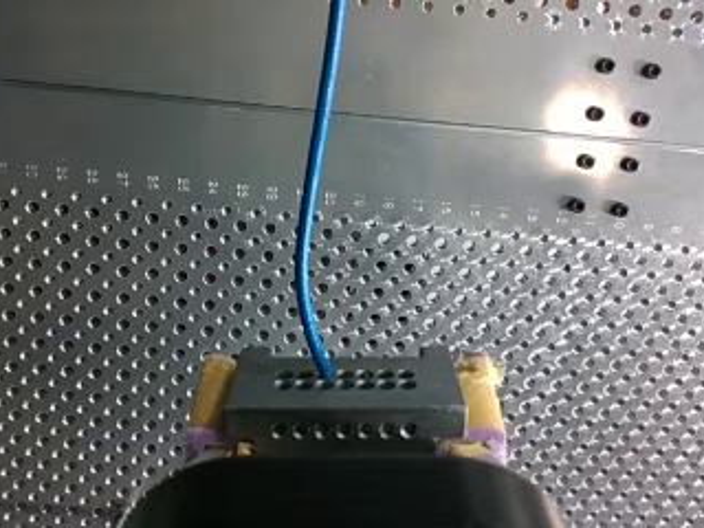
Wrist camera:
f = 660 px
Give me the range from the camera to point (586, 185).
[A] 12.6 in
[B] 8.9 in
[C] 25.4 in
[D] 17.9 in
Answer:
D
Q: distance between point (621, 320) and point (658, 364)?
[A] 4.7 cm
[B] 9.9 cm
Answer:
A
